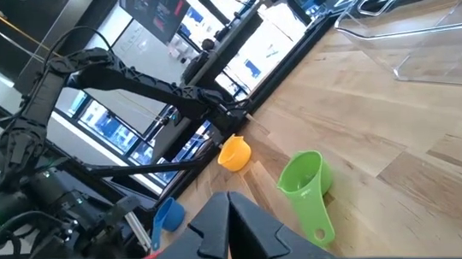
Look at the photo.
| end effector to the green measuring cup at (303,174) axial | 24.5 centimeters |
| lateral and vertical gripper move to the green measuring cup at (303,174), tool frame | 12.2 centimeters to the right; 10.0 centimeters down |
